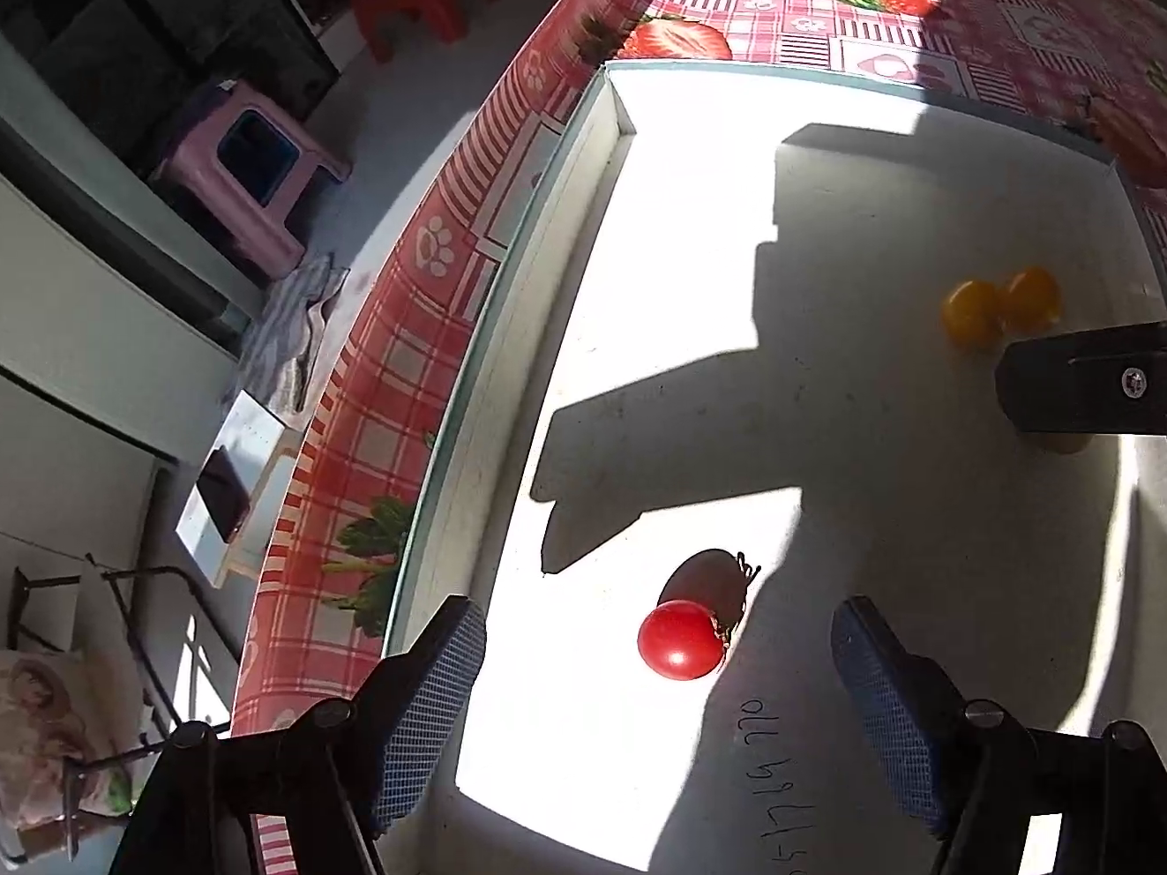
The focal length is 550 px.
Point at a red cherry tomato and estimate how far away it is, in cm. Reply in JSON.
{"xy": [678, 641], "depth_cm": 11.8}
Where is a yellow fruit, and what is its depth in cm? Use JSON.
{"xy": [972, 307], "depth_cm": 13.5}
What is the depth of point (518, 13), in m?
1.323
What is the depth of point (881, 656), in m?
0.088
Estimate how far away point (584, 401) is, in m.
0.158
